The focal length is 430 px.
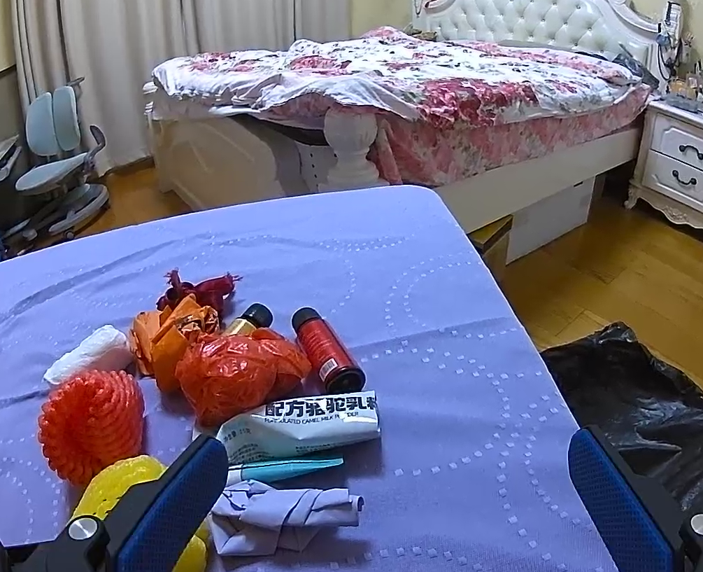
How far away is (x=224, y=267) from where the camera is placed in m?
0.37

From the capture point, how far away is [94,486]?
0.14 meters

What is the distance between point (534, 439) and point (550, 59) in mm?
1858

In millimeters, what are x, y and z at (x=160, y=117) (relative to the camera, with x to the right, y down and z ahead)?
(-899, -787, 1756)

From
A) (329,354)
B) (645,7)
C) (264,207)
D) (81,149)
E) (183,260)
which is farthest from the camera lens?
(81,149)

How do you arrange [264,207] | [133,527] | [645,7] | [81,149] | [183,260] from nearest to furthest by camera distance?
[133,527]
[183,260]
[264,207]
[645,7]
[81,149]

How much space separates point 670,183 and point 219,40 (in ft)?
9.30

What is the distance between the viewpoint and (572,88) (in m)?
1.13

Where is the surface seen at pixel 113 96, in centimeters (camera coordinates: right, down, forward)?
(-156.8, -124.2, 229.4)

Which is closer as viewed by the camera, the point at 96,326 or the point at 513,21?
the point at 96,326

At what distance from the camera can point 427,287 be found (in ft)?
1.04

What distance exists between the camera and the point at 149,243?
0.42 meters

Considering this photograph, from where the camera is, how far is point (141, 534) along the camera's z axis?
67 mm

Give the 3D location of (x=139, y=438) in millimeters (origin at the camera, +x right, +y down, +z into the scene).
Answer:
(-119, 81, 206)

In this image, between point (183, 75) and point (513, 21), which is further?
point (513, 21)

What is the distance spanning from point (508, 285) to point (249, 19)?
259.5cm

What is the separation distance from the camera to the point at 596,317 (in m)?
1.14

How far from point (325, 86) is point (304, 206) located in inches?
12.50

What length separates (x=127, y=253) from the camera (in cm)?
41.4

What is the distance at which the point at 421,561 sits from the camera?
15.5 cm

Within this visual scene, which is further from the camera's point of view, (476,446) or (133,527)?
(476,446)

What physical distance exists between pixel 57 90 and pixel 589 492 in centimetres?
268.6

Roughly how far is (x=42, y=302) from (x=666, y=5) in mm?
2560
